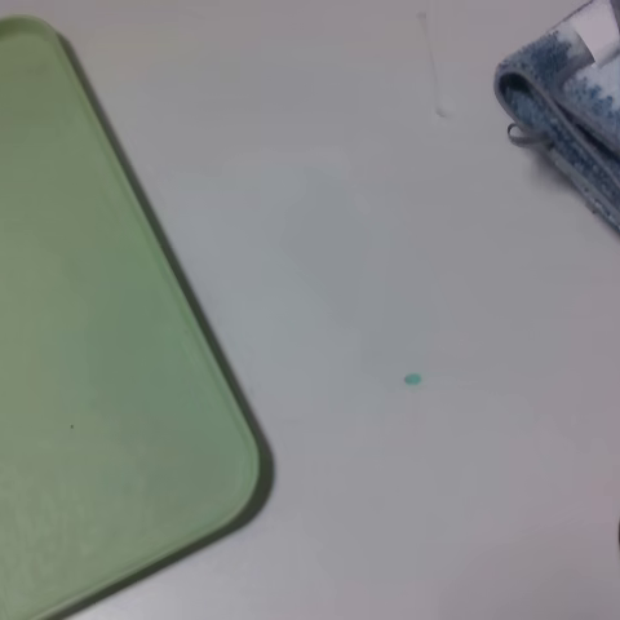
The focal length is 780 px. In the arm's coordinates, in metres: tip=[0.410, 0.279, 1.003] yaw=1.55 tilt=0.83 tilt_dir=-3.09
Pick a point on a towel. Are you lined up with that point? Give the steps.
Towel: at (610, 142)
Where the gripper would land if it went straight down: (318, 619)
Error right in the picture ≈ 0.160 m
Error up in the picture ≈ 0.227 m
Picture right, in the arm's axes = (cos(yaw), sin(yaw)) = (cos(1.55), sin(1.55)) = (0.021, 1.000)
Picture up, in the arm's axes = (-sin(yaw), cos(yaw)) = (-1.000, 0.021)
Move = error right · picture right + error up · picture up = 0.160 · (0.021, 1.000) + 0.227 · (-1.000, 0.021) = (-0.224, 0.165) m
Goal = tip + move = (0.410, 0.279) + (-0.224, 0.165) = (0.186, 0.444) m
Distance to move = √((-0.224)² + 0.165²) = 0.278 m
Lined up (within 0.02 m)? 0.278 ≥ 0.02, so no
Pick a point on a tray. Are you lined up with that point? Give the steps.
Tray: at (3, 324)
Where the gripper would land if it went straight down: (318, 619)
Error right in the picture ≈ -0.177 m
Error up in the picture ≈ 0.162 m
Picture right, in the arm's axes = (cos(yaw), sin(yaw)) = (cos(1.55), sin(1.55)) = (0.021, 1.000)
Picture up, in the arm's axes = (-sin(yaw), cos(yaw)) = (-1.000, 0.021)
Move = error right · picture right + error up · picture up = -0.177 · (0.021, 1.000) + 0.162 · (-1.000, 0.021) = (-0.166, -0.174) m
Goal = tip + move = (0.410, 0.279) + (-0.166, -0.174) = (0.244, 0.105) m
Distance to move = √((-0.166)² + (-0.174)²) = 0.240 m
Lined up (within 0.02 m)? 0.240 ≥ 0.02, so no
